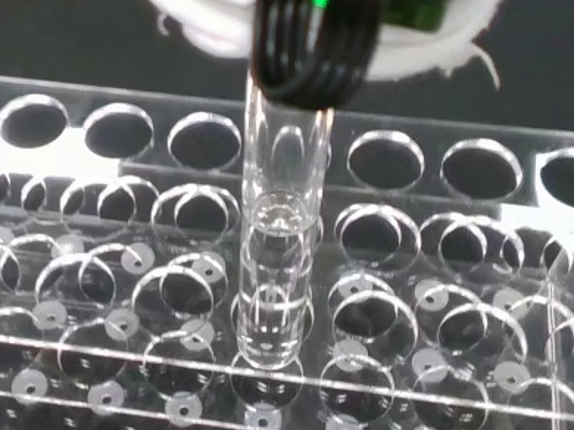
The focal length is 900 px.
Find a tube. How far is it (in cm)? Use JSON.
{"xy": [284, 137], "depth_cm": 16.0}
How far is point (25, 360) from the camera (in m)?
0.279
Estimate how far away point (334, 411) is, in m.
0.269
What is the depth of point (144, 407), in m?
0.271
